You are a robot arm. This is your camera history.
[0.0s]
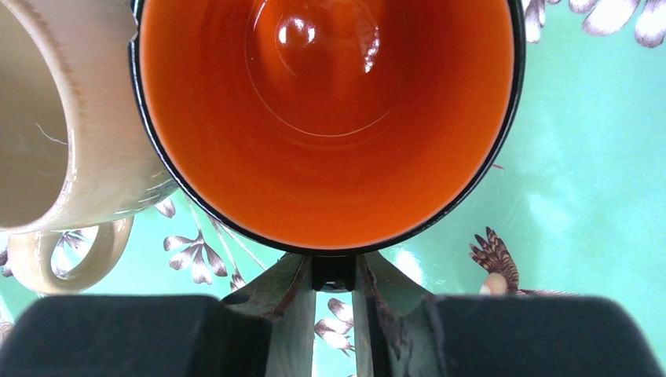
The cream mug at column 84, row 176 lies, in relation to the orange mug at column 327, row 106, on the left side of it in the image.
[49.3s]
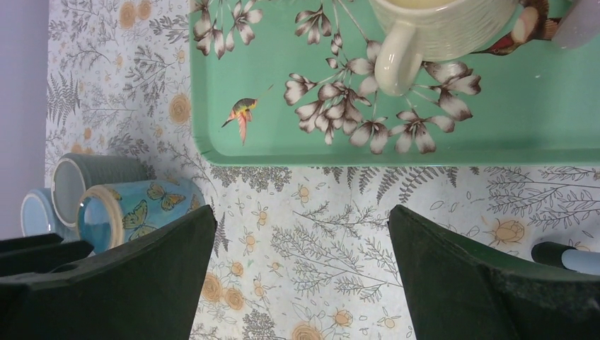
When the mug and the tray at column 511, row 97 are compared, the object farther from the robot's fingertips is the tray.
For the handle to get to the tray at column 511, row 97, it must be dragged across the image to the right.
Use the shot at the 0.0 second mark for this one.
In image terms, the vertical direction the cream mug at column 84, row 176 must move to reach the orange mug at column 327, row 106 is up.
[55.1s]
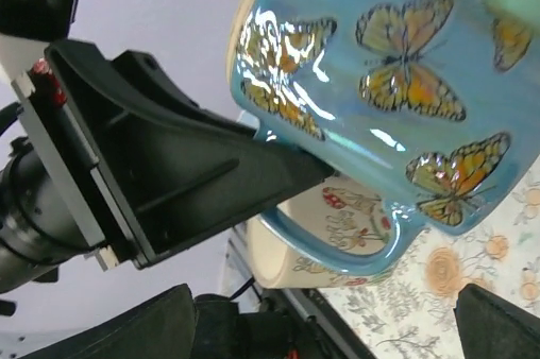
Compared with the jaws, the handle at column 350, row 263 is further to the right in the image.
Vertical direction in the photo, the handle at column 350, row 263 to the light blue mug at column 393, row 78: up.
